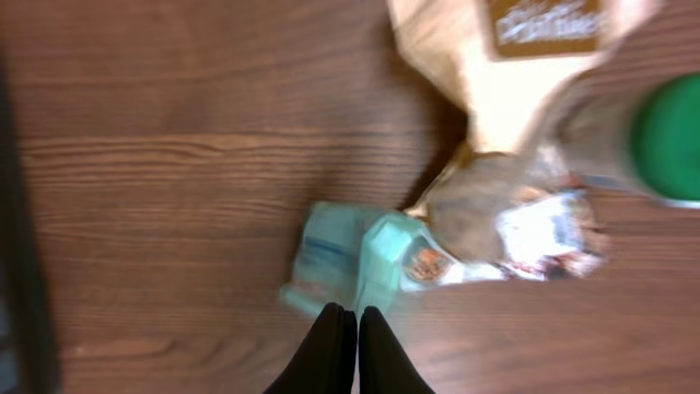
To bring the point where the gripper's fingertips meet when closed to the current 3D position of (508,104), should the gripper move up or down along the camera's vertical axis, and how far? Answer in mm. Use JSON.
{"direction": "up", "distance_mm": 82}

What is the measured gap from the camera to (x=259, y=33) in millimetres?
254

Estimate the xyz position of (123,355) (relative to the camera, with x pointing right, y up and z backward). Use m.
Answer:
(-0.186, -0.128, -0.286)

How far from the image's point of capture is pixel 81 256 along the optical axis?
27.8cm

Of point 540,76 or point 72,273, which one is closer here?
point 540,76

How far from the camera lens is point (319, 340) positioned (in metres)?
0.072

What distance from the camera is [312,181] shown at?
0.867ft

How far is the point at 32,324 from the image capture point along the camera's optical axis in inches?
10.55

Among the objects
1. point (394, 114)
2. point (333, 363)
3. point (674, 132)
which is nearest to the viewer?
point (333, 363)

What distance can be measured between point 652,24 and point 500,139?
6.57 inches

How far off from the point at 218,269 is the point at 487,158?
0.689 ft

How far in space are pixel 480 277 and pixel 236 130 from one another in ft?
0.676

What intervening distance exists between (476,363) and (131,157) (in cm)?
30.9

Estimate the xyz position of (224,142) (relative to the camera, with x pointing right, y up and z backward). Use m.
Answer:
(-0.094, 0.041, -0.263)

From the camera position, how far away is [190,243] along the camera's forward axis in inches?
10.76

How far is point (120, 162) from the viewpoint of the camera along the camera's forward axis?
268 millimetres

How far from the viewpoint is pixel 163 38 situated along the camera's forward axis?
0.257 m

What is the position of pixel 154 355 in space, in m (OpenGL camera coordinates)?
(-0.159, -0.127, -0.285)

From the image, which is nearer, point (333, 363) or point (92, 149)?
point (333, 363)

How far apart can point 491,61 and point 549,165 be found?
0.102 m

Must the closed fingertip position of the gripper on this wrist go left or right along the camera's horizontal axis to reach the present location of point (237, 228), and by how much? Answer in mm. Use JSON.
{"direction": "left", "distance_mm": 86}

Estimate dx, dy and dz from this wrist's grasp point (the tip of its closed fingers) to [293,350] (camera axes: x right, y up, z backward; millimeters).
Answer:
(-45, -87, -185)

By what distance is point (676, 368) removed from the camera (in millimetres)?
270

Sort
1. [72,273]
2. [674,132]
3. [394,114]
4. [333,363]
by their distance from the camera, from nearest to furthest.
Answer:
[333,363] < [674,132] < [394,114] < [72,273]

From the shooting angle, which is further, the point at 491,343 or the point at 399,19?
the point at 491,343

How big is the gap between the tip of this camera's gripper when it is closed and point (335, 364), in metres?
0.029

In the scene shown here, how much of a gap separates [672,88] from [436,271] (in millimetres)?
163
